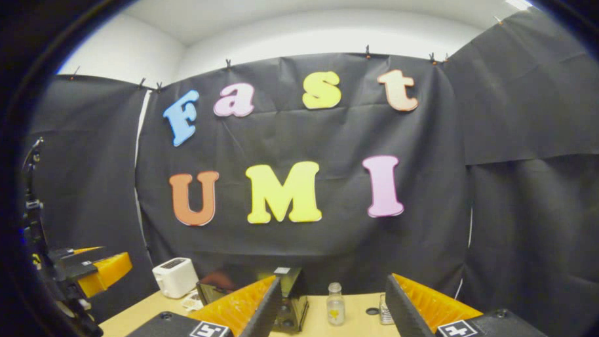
lens-to-point at (x=476, y=210) distance (cm): 67.8
depth of the point at (x=412, y=53) (cm): 101.8
Euclidean the point at (x=476, y=210)–the point at (x=377, y=250) (cm): 51.9
measured depth of the point at (x=312, y=57) (cm): 109.3
the point at (x=377, y=250) range from camera (cm): 81.9
Euclidean the point at (x=375, y=265)–the point at (x=457, y=218) (cm): 46.7
d(the point at (x=312, y=57), the point at (x=331, y=160)) (cm): 74.2
the point at (x=375, y=265) observed depth (cm): 80.6
